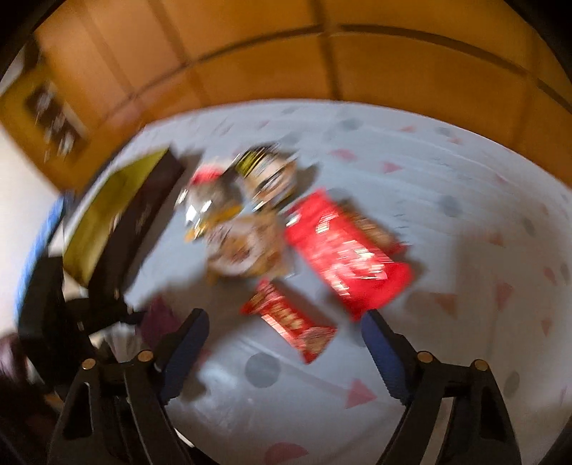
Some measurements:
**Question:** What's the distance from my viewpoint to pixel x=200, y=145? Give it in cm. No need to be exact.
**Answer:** About 39 cm from the camera.

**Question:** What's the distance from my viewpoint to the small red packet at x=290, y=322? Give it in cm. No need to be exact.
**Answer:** About 17 cm from the camera.

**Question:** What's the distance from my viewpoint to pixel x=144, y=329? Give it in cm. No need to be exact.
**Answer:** About 18 cm from the camera.

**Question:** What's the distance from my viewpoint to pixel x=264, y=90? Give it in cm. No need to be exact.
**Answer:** About 41 cm from the camera.

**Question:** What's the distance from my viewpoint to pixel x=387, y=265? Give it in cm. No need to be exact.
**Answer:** About 15 cm from the camera.

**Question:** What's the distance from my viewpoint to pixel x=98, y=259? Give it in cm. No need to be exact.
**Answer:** About 21 cm from the camera.

